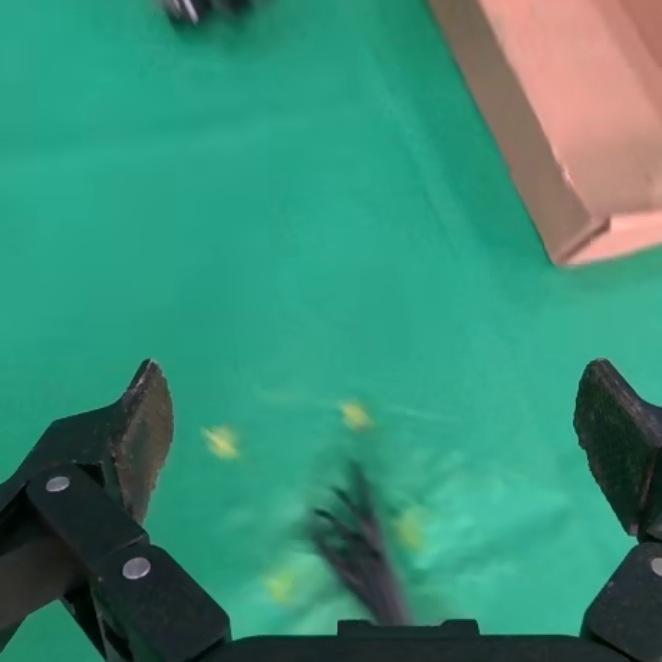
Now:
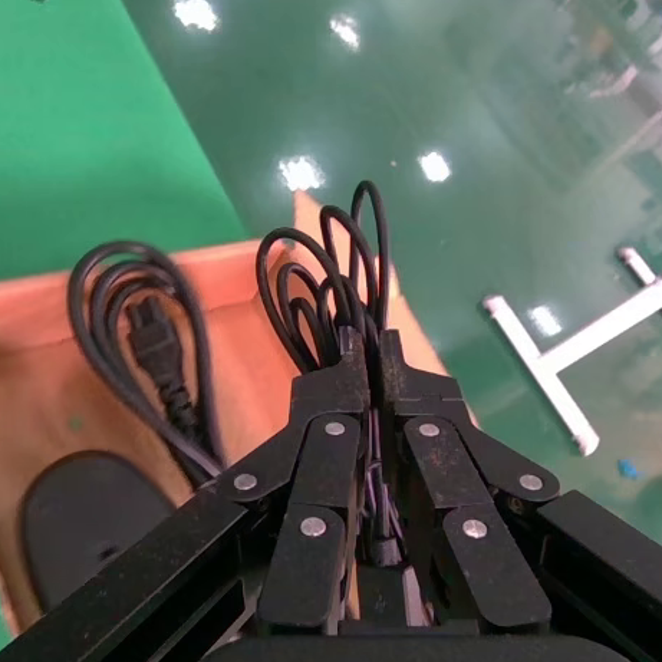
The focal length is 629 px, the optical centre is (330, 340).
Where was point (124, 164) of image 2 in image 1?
out of view
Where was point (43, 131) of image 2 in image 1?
out of view
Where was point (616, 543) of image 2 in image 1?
on the gripper
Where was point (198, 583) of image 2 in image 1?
on the gripper
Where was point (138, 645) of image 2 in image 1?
on the gripper
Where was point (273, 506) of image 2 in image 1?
on the gripper
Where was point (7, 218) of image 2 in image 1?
out of view
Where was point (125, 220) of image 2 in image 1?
out of view
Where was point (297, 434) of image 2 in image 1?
on the gripper
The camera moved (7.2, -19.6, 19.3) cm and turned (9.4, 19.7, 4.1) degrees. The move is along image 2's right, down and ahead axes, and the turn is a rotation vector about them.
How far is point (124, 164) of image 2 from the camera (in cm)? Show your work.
In image 1: out of view, so can't triangulate
Estimated depth ≈ 42.9 cm
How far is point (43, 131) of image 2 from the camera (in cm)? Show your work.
In image 1: out of view, so can't triangulate
Estimated depth ≈ 40.6 cm
